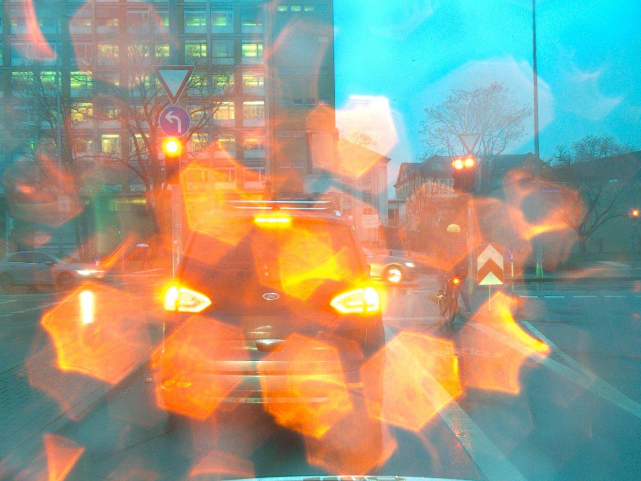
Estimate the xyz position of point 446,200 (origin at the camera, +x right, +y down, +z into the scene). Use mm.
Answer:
(2441, -735, 12548)

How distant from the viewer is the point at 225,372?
15.3 feet

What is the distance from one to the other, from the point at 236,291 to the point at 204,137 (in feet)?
27.7

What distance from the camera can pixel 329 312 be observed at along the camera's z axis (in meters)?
4.72

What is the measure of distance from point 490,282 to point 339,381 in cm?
840

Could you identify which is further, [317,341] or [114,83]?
[114,83]

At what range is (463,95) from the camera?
12377 mm

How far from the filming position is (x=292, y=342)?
185 inches

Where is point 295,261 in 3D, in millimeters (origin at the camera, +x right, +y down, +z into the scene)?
(-182, 143, 4704)

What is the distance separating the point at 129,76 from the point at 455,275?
23.6 ft

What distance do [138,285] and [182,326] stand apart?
8173 mm

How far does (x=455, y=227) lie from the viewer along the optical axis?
12.5m

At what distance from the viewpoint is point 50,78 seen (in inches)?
461

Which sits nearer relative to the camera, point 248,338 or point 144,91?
point 248,338

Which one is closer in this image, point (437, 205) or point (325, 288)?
point (325, 288)

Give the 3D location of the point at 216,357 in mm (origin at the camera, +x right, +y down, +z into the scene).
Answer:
(-740, 789, 4588)

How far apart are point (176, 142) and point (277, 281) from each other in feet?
27.9

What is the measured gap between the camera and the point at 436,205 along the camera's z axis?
41.5ft

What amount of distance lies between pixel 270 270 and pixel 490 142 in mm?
11892

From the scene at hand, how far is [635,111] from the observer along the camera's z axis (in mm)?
11580

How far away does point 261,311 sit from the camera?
15.5 ft
